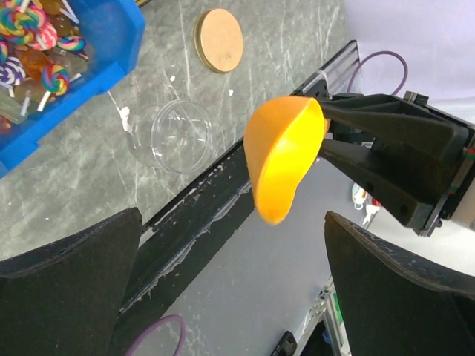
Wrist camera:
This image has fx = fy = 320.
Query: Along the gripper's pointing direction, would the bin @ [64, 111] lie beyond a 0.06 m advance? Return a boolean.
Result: true
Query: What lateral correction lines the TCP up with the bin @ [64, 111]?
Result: 5.7 in to the left.
